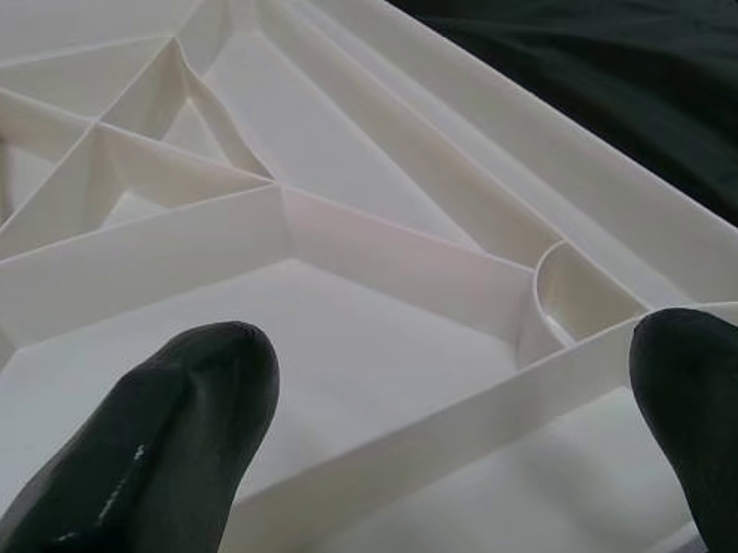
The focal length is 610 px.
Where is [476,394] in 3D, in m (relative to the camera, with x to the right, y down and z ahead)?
(0.024, 0.026, 0.131)

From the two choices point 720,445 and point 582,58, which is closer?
point 720,445

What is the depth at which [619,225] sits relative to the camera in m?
0.206

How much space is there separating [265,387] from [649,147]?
0.240 m

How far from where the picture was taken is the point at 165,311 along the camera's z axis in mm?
183

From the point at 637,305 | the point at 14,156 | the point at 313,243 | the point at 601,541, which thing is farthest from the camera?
the point at 14,156

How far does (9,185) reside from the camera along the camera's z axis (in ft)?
0.744

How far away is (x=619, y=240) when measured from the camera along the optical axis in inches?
8.09

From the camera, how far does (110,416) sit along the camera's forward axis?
0.066 meters

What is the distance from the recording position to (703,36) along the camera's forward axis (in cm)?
40.2

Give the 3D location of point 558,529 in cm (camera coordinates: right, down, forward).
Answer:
(4.2, 5.6, 12.7)

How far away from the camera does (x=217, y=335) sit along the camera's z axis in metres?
0.089

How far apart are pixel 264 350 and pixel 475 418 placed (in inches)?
2.29

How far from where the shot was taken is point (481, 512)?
5.20 inches

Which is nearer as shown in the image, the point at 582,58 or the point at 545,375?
the point at 545,375

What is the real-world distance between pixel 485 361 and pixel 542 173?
0.100 metres

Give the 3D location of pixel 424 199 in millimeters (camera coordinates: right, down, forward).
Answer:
(21, -28, 225)

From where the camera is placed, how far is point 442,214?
21.7cm

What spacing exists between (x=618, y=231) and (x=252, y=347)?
156 mm

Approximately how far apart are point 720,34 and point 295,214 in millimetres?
371

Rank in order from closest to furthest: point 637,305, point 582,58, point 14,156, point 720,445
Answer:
point 720,445 → point 637,305 → point 14,156 → point 582,58

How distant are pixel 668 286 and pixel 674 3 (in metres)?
0.374
